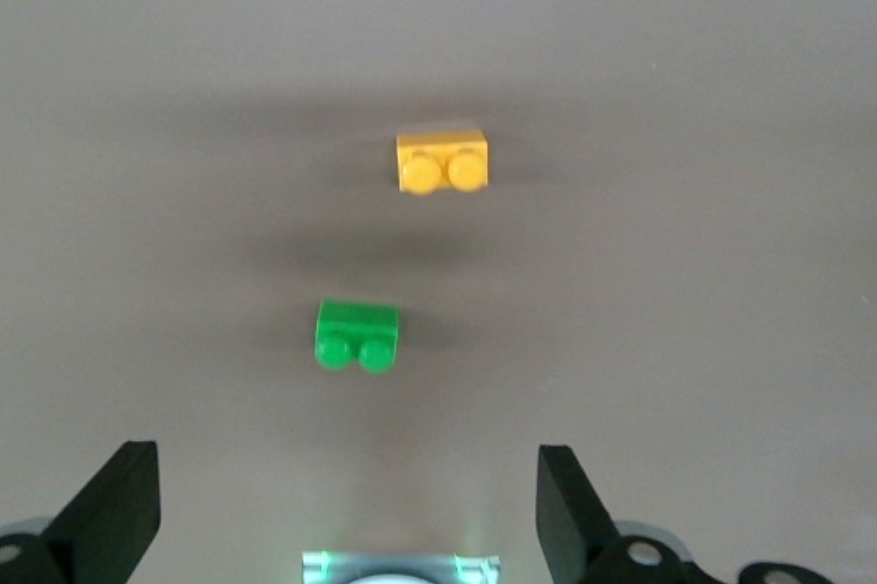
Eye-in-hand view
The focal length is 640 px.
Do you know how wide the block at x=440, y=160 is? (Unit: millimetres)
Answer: 40
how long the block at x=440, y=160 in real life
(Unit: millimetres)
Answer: 61
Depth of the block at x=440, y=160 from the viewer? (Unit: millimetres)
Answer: 446
